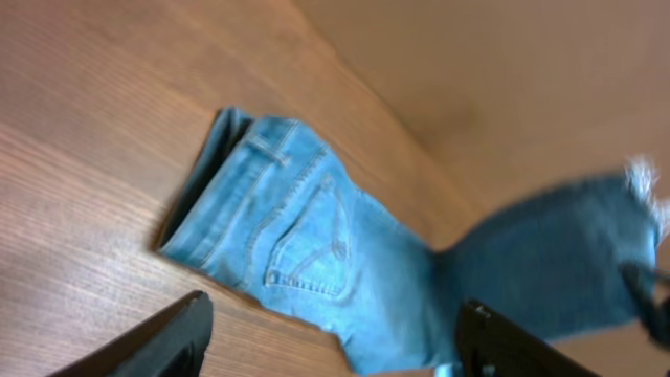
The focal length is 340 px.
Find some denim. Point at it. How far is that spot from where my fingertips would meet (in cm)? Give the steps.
Where the fingertips would meet: pixel (332, 309), depth ≈ 9.5 cm
Denim: pixel (277, 226), depth ≈ 37.4 cm
Ahead = object depth - fingertip depth = 37.4 - 9.5 = 27.9 cm
Right of the fingertips ≈ -6.3 cm
Down from the fingertips ≈ 0.7 cm
Total distance = √(ahead² + right² + down²) = √(27.9² + (-6.3)² + 0.7²) = 28.6 cm
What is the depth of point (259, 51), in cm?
46.4
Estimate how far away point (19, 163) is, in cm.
26.6
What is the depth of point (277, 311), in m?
0.391
